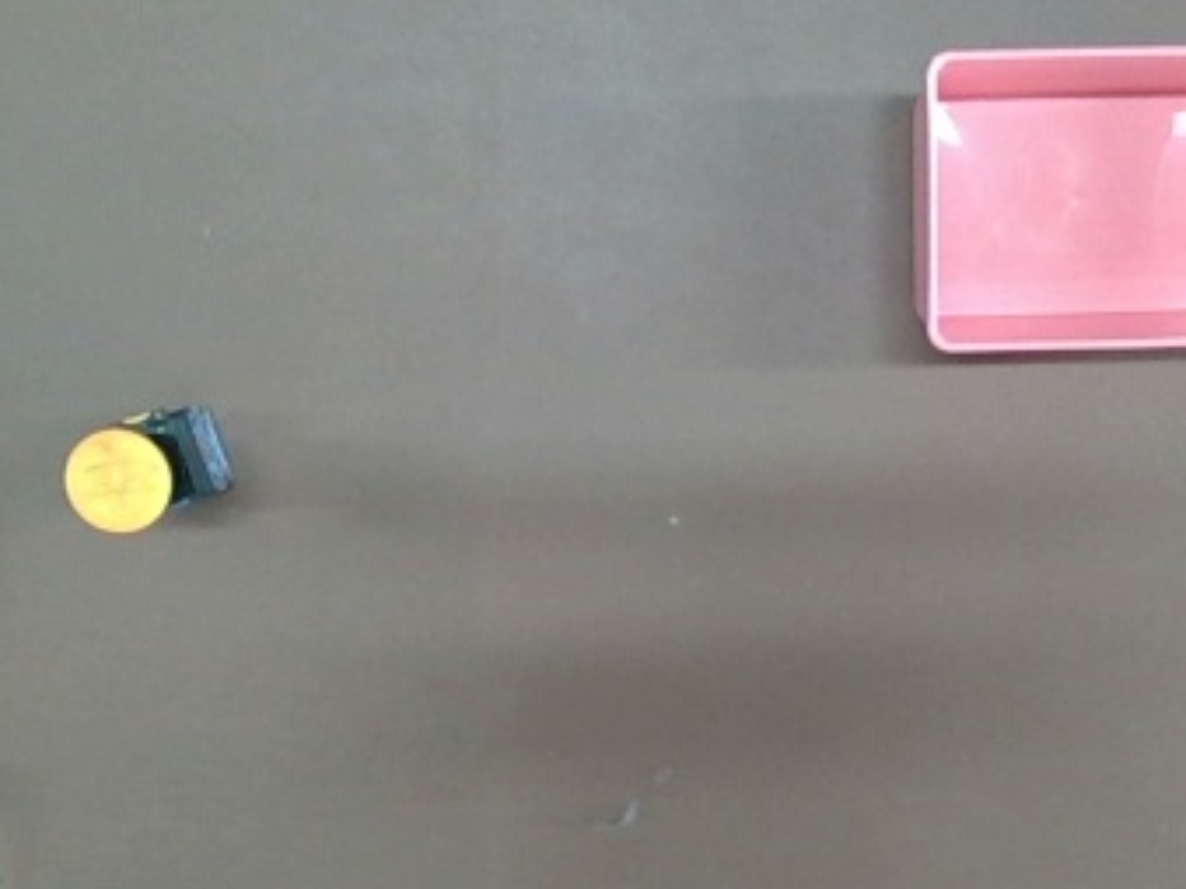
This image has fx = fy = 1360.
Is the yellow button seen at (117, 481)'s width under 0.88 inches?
no
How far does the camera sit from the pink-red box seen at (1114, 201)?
22.2 inches
